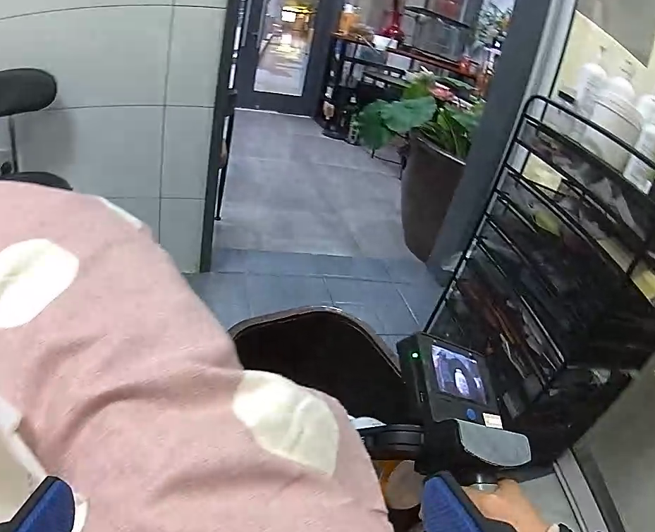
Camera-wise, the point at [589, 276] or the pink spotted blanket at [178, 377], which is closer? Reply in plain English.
Comparing how far the point at [589, 276] and the pink spotted blanket at [178, 377] are from the camera, the nearer is the pink spotted blanket at [178, 377].
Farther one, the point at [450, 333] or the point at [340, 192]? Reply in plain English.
Between the point at [450, 333] and the point at [340, 192], the one lying at greater depth is the point at [340, 192].
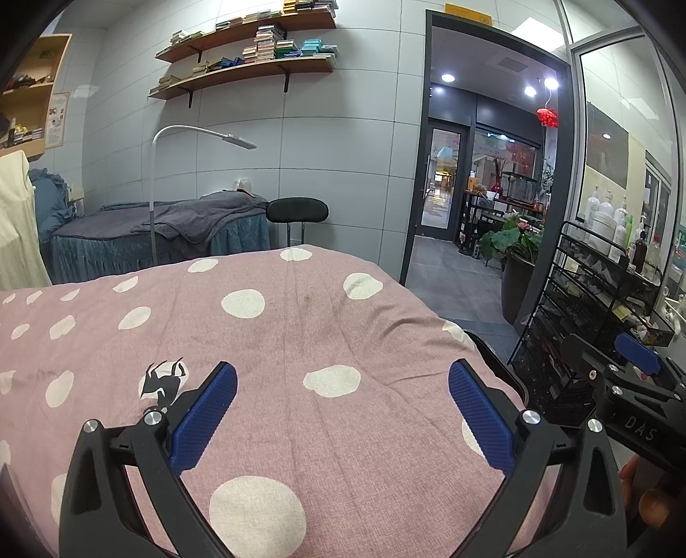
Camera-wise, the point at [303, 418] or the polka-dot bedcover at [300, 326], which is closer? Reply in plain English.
Comparing how far the point at [303, 418] and the polka-dot bedcover at [300, 326] are from the camera, the nearer is the point at [303, 418].
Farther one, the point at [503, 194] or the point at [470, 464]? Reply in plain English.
Between the point at [503, 194] and the point at [470, 464], the one lying at greater depth is the point at [503, 194].
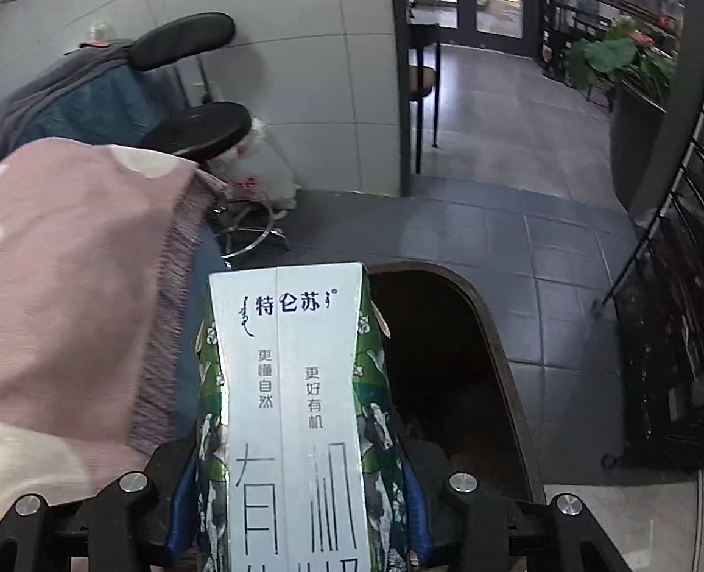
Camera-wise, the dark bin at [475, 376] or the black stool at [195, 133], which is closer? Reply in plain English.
Comparing how far the dark bin at [475, 376] and the black stool at [195, 133] are from the camera, the nearer is the dark bin.
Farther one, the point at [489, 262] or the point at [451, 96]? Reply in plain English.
Between the point at [489, 262] and the point at [451, 96], the one lying at greater depth is the point at [451, 96].
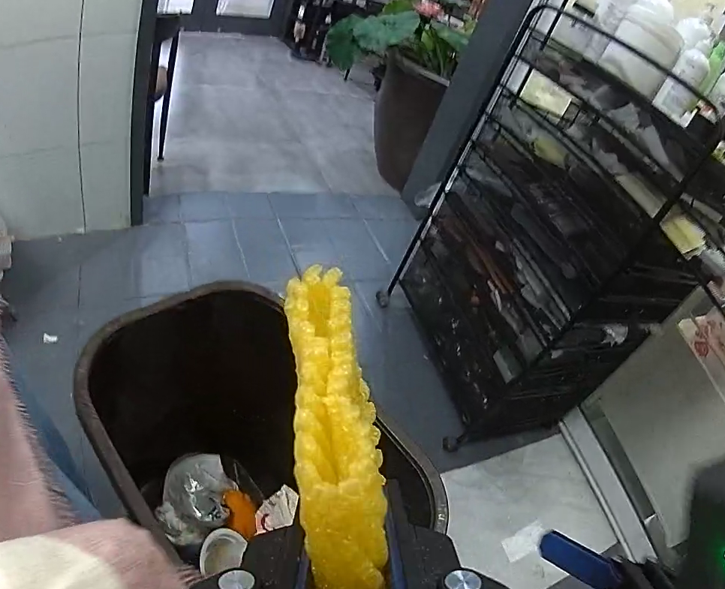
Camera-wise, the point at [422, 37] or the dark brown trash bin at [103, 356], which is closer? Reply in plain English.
Comparing how far the point at [422, 37] and the dark brown trash bin at [103, 356] are from the camera, the nearer is the dark brown trash bin at [103, 356].
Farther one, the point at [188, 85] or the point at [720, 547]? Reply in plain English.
Between the point at [188, 85] and the point at [720, 547], the one lying at greater depth is the point at [188, 85].
